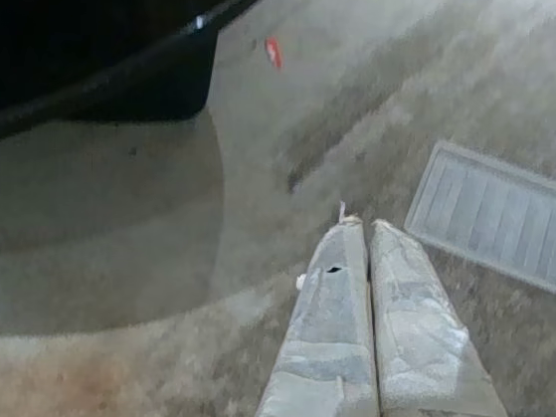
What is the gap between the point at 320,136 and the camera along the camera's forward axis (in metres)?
0.978

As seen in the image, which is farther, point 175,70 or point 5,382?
point 175,70

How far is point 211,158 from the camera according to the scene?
3.084ft

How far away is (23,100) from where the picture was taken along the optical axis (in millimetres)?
395

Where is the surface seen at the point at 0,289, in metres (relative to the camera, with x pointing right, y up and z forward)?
(-0.342, -0.101, 0.799)

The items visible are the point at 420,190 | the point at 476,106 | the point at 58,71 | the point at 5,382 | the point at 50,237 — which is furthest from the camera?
the point at 476,106

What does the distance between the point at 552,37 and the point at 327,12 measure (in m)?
0.403

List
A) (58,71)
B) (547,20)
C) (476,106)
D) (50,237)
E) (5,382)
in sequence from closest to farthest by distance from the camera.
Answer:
(58,71)
(5,382)
(50,237)
(476,106)
(547,20)

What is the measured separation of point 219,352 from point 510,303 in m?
0.386

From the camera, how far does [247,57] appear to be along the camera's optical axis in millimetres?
1070

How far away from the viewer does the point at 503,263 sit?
2.827ft

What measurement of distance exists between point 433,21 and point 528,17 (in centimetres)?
18.5

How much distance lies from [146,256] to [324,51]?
0.476 m

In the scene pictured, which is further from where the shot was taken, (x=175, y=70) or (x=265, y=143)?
(x=265, y=143)

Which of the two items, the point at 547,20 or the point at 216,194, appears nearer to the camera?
the point at 216,194

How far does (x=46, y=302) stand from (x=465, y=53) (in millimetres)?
783

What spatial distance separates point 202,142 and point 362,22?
0.388m

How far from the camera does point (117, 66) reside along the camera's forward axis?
417mm

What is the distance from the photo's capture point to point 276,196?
0.908 meters

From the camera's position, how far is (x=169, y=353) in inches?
29.98

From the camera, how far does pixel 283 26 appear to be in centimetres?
112.0

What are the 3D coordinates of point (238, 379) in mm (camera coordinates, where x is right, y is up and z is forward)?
(-47, -203, 747)

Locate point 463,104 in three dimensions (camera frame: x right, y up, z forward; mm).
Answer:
(298, 165, 1039)
